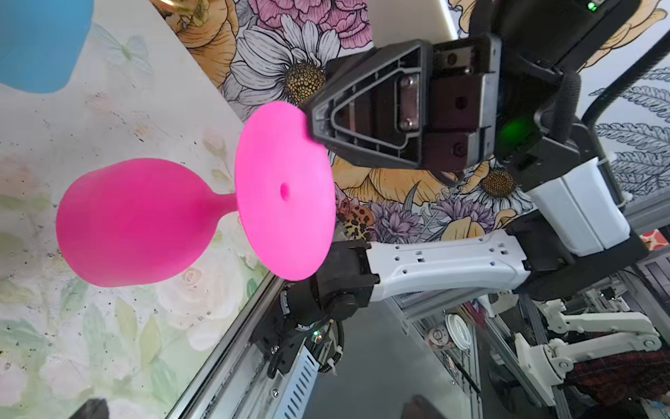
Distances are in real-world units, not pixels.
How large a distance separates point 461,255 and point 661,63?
15.96 inches

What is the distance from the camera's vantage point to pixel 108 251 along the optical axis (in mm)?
191

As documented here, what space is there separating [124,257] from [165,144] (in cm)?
36.9

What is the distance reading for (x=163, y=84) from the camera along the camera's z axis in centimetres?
57.8

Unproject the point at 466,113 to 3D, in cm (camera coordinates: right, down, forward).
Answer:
(6.8, -4.9, 21.6)

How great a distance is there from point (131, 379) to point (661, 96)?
80.4 centimetres

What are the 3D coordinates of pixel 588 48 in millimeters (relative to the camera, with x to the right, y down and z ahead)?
(157, -96, 273)

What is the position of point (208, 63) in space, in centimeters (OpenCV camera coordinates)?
(-28.8, -30.9, 77.3)

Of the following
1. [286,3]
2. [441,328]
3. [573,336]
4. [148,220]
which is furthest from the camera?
[573,336]

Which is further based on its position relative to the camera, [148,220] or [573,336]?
[573,336]

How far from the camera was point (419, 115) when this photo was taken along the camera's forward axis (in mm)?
218

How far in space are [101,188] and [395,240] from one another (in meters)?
0.69

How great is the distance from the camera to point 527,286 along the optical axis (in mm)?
535

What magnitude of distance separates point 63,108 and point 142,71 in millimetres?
181

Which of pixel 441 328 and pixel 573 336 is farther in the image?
pixel 573 336

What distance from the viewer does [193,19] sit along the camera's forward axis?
2.435ft

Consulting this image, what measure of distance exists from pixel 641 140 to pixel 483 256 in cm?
35.4

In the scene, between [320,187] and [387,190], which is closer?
[320,187]

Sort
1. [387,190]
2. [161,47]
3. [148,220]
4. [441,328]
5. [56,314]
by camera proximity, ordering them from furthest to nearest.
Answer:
1. [441,328]
2. [387,190]
3. [161,47]
4. [56,314]
5. [148,220]

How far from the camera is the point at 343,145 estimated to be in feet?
0.64

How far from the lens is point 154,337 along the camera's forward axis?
35.8cm

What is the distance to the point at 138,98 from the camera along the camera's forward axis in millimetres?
511

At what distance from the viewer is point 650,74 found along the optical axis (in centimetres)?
63.7
